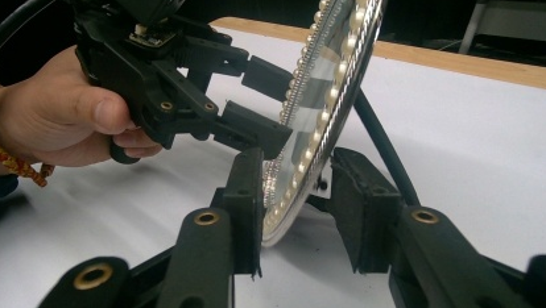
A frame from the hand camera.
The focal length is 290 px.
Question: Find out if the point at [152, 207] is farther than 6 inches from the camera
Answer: yes

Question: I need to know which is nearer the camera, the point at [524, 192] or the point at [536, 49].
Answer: point at [524, 192]

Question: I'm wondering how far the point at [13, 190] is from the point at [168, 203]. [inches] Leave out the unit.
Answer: 5.2

